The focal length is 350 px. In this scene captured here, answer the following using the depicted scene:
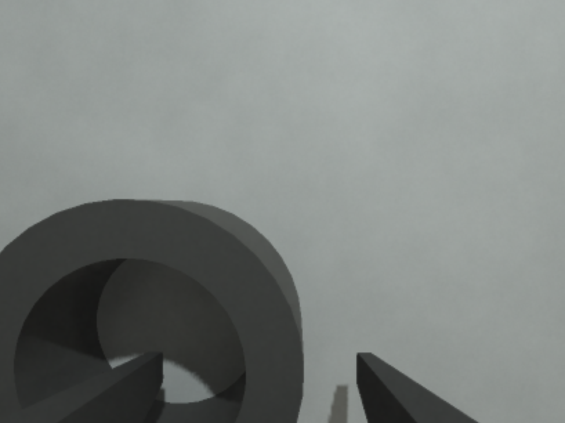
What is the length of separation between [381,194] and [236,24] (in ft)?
0.324

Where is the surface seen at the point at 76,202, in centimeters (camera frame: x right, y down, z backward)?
(-9.3, -0.4, -16.3)

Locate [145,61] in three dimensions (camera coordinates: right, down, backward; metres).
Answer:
(-0.060, -0.066, -0.160)

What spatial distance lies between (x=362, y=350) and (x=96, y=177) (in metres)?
0.145

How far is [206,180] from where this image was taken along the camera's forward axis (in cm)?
16.0

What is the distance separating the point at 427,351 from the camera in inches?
6.22

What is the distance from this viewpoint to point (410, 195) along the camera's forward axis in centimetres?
15.7

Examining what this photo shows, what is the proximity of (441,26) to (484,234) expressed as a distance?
9.4cm

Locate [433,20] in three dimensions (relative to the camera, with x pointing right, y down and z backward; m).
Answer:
(0.066, -0.083, -0.155)

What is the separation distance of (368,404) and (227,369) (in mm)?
71

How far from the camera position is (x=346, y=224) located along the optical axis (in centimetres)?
15.8

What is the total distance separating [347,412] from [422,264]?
77 mm

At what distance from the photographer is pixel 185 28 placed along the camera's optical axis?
0.522ft

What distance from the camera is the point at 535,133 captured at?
0.506 feet

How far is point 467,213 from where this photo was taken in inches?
6.15

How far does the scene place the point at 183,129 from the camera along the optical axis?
160mm

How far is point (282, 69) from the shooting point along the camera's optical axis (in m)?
0.158
